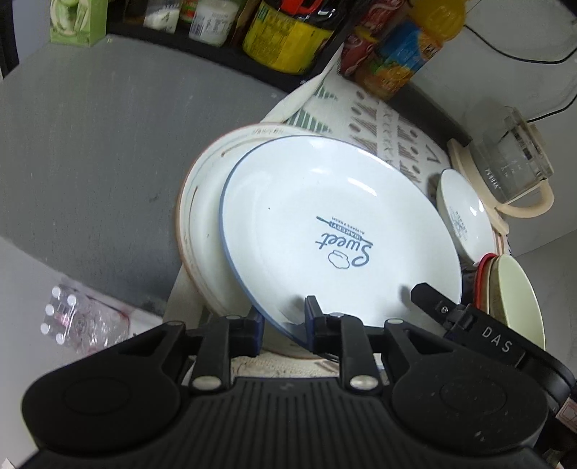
Q1. The point at (x=449, y=48) is how far from the grey table seen at (x=90, y=162)?
A1. Around 57.7 centimeters.

Q2. Give the depth of the point at (x=449, y=48) relative to the camera.
A2. Around 33.3 centimeters.

Q3. From this vantage point, how far off is the grey table seen at (x=90, y=162)?
A3. Around 18.0 centimeters.

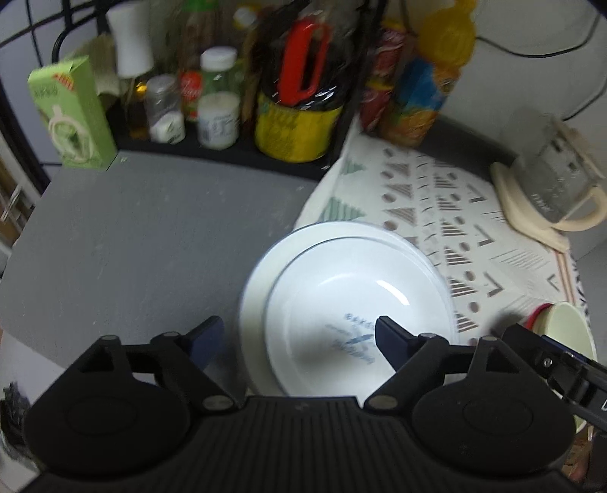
Q4. The point at (x=304, y=152) is how far from the patterned cloth seen at (x=474, y=228)?
A4. Around 27.5 centimeters.

Q5. Give the depth of the patterned cloth seen at (x=474, y=228) relative to the camera.
A5. Around 36.7 centimeters.

Q6. From this vantage point, how far off is the point at (x=363, y=203)?
A6. Around 34.6 centimeters.

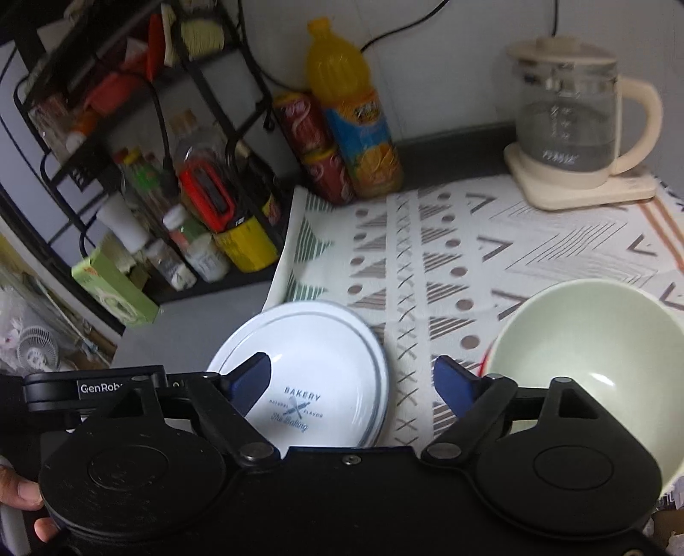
Q7. The orange juice bottle seen at (x=351, y=111) is how far from the pale green bowl seen at (x=599, y=347)?
A7. Around 37.4 centimeters.

Q8. Give the depth of the point at (x=202, y=181) relative to the camera.
A8. Around 33.9 centimeters.

Q9. From this vantage point, how far off is the pale green bowl seen at (x=599, y=347)?
A9. Around 17.9 centimeters.

